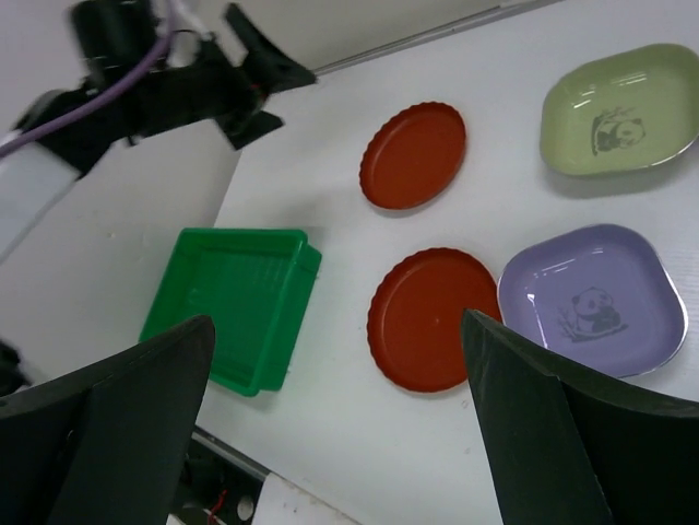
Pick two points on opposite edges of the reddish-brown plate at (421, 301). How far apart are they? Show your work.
Actual size: about 17.3 cm
Edges: (394, 381), (467, 254)
Size in pixels = sqrt((467 - 394)^2 + (381 - 254)^2) = 146 px
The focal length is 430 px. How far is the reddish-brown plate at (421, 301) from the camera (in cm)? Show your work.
Distance = focal length * actual size / size in pixels = 430 * 17.3 / 146 = 51.0 cm
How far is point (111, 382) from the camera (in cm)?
8.7
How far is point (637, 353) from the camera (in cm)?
37.6
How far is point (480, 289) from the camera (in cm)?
48.8
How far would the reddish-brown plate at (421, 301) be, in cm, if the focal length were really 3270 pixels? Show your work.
Distance = focal length * actual size / size in pixels = 3270 * 17.3 / 146 = 387.5 cm
